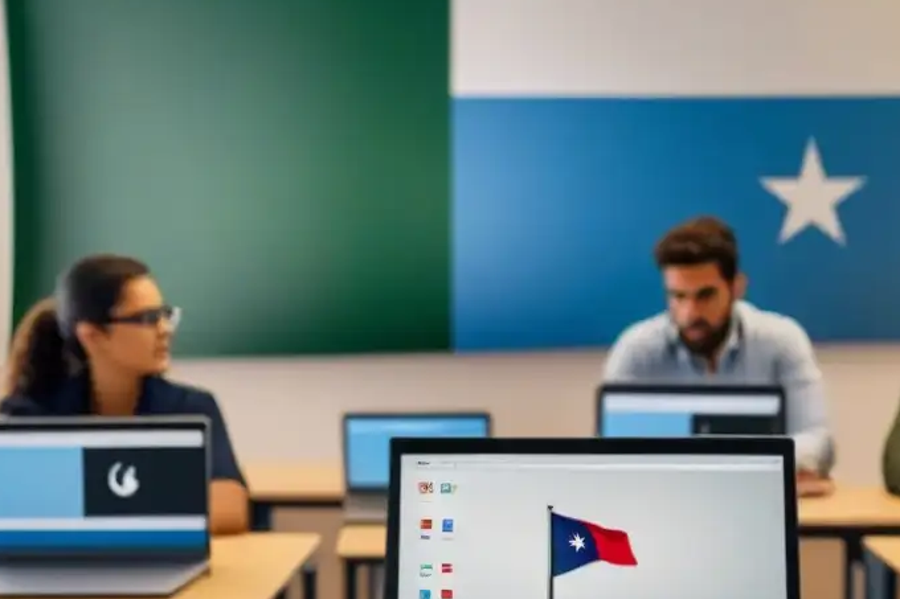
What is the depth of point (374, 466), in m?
3.346
